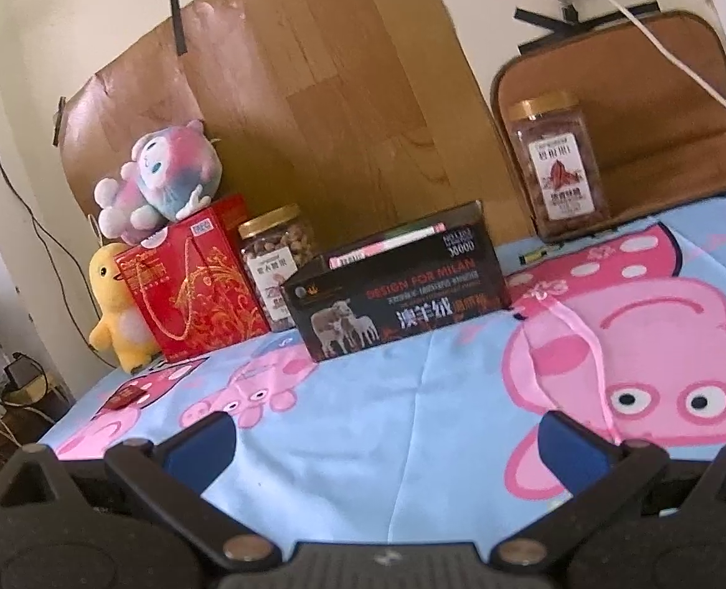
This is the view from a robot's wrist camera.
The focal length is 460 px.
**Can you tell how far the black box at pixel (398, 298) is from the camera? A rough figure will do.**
~41 centimetres.

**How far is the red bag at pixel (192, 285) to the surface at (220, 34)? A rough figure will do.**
~40 centimetres.

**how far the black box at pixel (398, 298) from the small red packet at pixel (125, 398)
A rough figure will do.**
~43 centimetres.

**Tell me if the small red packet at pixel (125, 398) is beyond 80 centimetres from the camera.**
No.

